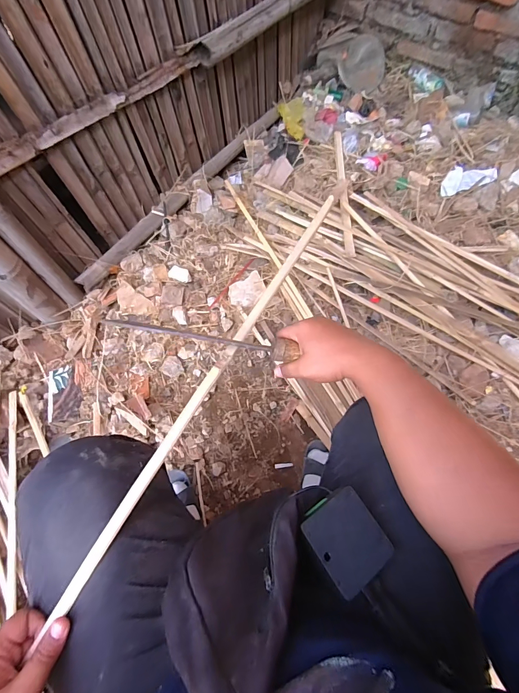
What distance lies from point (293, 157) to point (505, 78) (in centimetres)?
77.9

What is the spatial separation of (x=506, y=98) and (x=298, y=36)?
0.764 meters

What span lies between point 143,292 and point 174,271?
4.00 inches

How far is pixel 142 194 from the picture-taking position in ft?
3.229

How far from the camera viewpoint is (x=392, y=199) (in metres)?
1.085

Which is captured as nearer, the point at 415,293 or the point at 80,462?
the point at 80,462

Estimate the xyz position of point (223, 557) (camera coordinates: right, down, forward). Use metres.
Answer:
(-0.037, 0.216, 0.350)

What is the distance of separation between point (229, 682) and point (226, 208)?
1.076 m

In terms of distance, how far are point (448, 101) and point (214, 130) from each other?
85.4cm

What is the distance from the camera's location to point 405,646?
307mm

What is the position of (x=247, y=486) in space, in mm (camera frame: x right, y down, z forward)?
(-27, 315, 772)

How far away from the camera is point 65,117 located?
0.728 metres

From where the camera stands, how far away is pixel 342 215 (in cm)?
101.4

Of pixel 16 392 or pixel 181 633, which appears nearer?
pixel 181 633

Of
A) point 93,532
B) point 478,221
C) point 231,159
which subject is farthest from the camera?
point 231,159

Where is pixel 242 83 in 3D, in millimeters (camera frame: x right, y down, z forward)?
(-55, -845, 1104)

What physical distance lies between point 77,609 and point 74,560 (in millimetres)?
43

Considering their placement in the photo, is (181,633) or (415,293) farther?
(415,293)

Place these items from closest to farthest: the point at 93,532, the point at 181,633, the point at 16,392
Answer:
the point at 181,633, the point at 93,532, the point at 16,392

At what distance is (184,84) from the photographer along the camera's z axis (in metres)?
0.934

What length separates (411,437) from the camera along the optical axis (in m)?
0.344

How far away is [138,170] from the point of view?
937 millimetres

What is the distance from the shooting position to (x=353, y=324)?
3.064 ft
